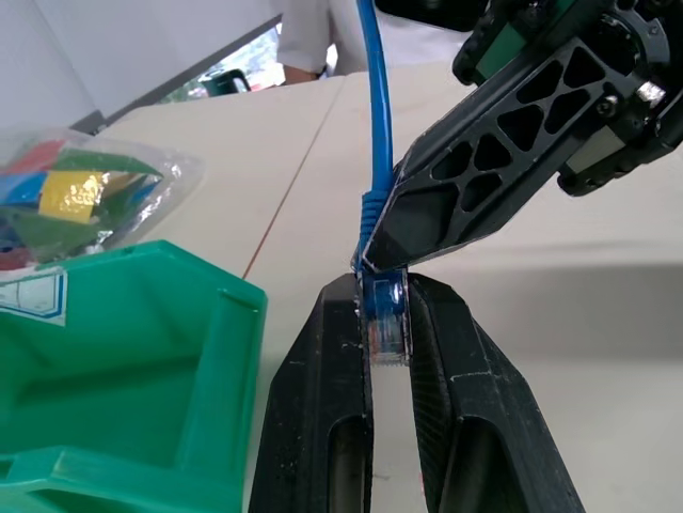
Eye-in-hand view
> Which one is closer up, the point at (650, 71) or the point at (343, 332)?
point at (343, 332)
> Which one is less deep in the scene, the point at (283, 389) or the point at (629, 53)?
point at (283, 389)
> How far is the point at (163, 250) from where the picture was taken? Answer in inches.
8.1
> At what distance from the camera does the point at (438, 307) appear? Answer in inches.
3.1
